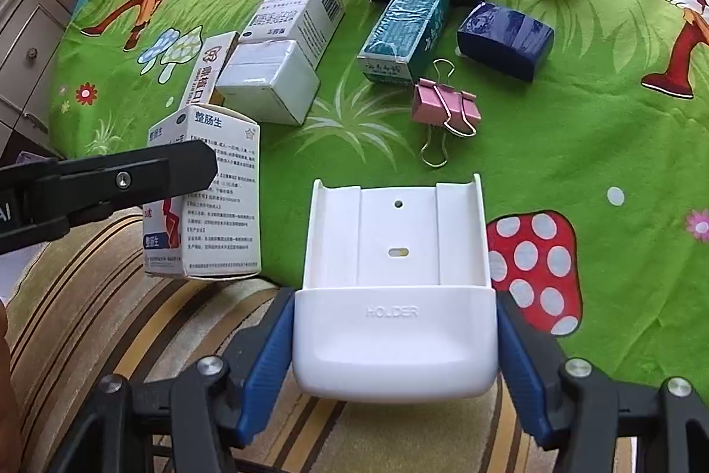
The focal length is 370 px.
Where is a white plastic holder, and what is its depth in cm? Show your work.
Pixel: (395, 307)
Edges: (296, 293), (491, 287)
Size in the image = √((491 - 296)² + (293 - 287)²) = 195 px
Real size ≈ 6.0 cm
Distance from the camera = focal length · real size / size in the image = 370 · 6.0 / 195 = 11.4 cm
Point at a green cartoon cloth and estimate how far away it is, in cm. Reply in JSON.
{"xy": [676, 210], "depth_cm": 14.8}
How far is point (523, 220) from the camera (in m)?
0.166
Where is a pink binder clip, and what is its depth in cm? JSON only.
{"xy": [437, 102], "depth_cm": 16.5}
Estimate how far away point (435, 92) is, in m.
0.169
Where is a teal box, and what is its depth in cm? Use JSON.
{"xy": [395, 54], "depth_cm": 18.4}
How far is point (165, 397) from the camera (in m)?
0.064
